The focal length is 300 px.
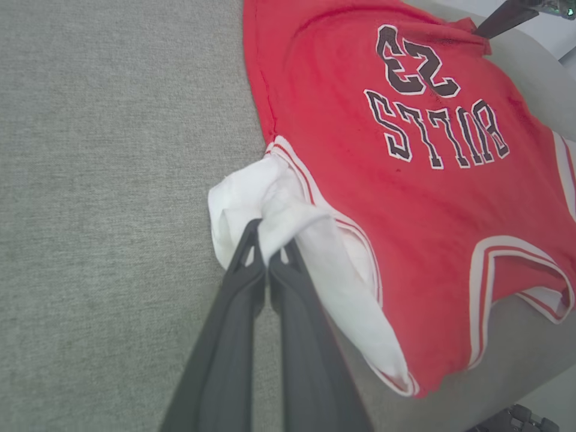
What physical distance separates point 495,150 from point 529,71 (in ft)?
0.812

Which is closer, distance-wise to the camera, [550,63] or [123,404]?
[123,404]

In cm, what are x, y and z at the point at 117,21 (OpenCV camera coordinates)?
(-12.5, -14.3, 20.1)

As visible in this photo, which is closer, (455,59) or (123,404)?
(123,404)

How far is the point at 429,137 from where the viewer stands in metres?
0.253

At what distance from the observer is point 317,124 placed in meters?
0.217

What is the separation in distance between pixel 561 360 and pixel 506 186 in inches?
6.19

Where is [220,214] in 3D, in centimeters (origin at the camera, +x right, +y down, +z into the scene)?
(-3.7, -0.1, 15.9)

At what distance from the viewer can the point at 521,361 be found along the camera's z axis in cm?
23.0

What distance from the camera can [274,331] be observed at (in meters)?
0.161

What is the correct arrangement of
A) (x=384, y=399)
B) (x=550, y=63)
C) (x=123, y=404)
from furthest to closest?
(x=550, y=63) → (x=384, y=399) → (x=123, y=404)

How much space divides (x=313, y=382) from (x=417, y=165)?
0.720 ft

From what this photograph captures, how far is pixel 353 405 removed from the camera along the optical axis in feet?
0.172

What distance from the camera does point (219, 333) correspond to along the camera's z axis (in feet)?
0.202

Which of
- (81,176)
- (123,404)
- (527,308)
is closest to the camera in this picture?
(123,404)

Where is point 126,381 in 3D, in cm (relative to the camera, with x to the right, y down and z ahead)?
(-7.4, 7.6, 13.2)

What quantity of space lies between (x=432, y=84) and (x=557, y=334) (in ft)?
0.823

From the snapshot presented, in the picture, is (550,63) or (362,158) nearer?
(362,158)

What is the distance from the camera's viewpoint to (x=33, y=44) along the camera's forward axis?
0.562 feet

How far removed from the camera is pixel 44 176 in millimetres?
144

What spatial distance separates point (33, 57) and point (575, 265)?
45.2 centimetres

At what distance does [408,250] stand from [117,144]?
19.5 cm

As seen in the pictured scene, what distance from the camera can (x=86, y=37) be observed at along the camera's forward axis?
186mm
